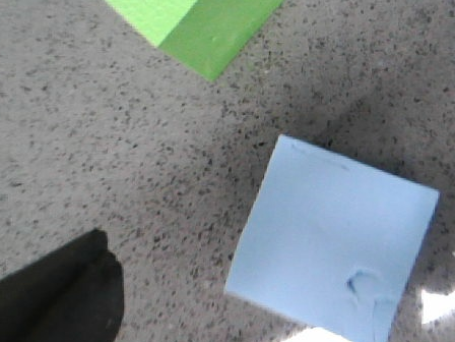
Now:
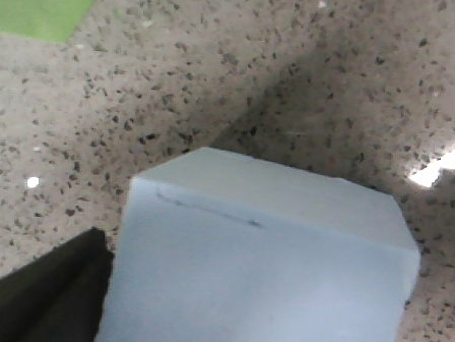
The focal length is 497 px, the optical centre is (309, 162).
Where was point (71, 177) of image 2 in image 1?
[206, 169]
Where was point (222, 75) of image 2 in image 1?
[312, 105]
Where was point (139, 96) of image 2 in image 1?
[257, 117]
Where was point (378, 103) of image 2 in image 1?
[415, 127]
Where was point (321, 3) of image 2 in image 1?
[379, 62]
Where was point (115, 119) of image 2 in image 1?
[239, 131]
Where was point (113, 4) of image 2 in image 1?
[246, 59]
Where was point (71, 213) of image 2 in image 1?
[202, 193]
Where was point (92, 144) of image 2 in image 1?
[222, 147]
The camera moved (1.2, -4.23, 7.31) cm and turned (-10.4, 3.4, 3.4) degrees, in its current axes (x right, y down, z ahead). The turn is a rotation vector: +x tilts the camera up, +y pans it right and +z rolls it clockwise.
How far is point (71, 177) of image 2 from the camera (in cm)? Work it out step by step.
Match in image 1: (206, 169)
Lens distortion: small
With the camera's turn undone = (206, 169) rotated by (10.4, -3.4, -3.4) degrees = (171, 85)
Parallax in x = 171 - 71 = 100 px
Pixels from centre = 171 - 309 = -138 px
Depth = (focal length * move right - pixels from centre * move ahead) / parallax = (497 * 1.2 - (-138) * 7.31) / 100 = (596.4 - (-1008.78)) / 100 = 1605.18 / 100 = 16.1 cm
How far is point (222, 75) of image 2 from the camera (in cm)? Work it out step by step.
Match in image 1: (312, 105)
Lens distortion: small
With the camera's turn undone = (312, 105) rotated by (10.4, -3.4, -3.4) degrees = (276, 11)
Parallax in y = 11 - 75 = -64 px
Pixels from centre = 11 - 162 = -151 px
Depth = (focal length * move down - pixels from centre * move ahead) / parallax = (497 * (-4.23) - (-151) * 7.31) / (-64) = (-2102.31 - (-1103.81)) / (-64) = -998.5 / (-64) = 15.6 cm
